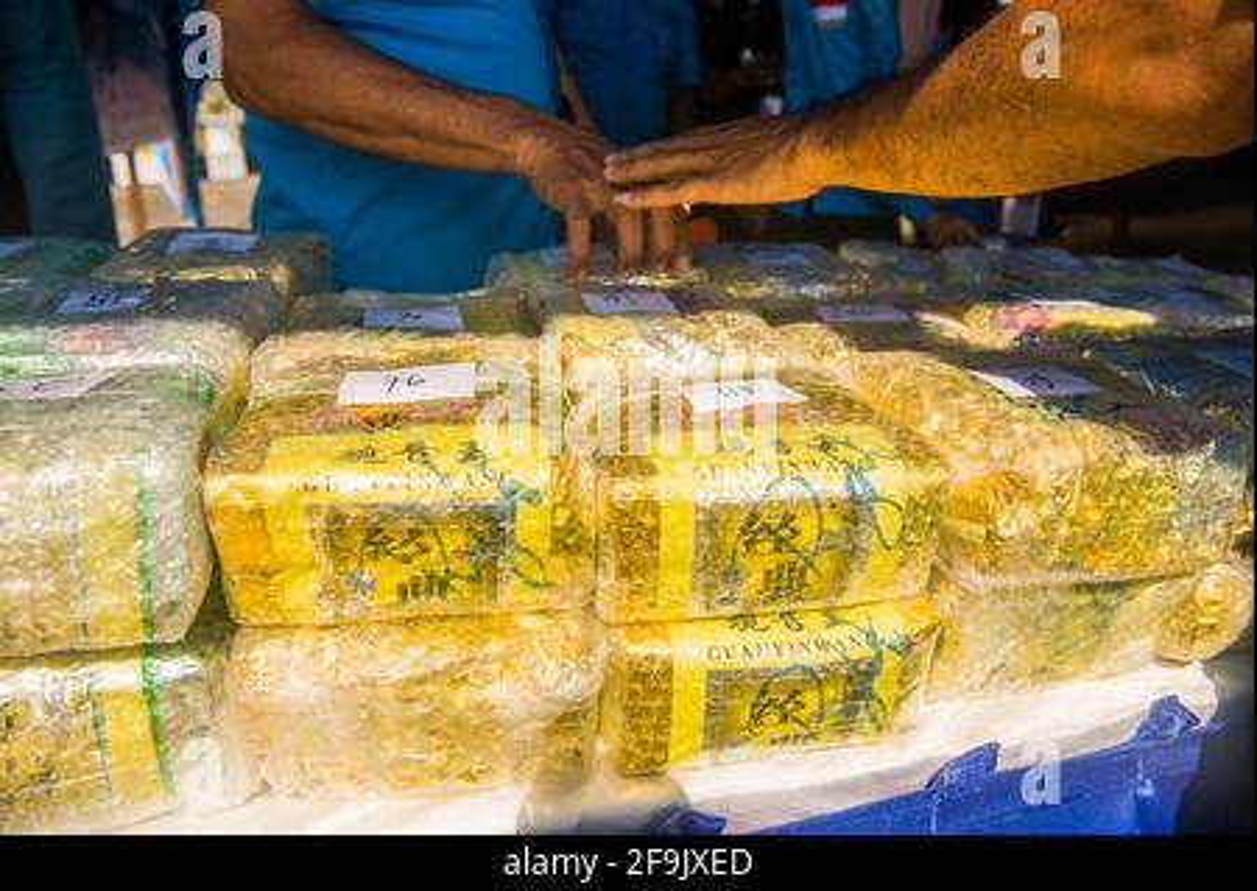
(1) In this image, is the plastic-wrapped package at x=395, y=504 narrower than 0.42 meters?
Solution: yes
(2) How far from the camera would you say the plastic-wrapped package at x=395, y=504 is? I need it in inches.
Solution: Around 26.5 inches.
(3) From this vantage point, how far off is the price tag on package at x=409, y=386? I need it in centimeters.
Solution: 75.3 centimeters.
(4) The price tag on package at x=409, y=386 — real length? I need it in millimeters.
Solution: Maybe 74 millimeters.
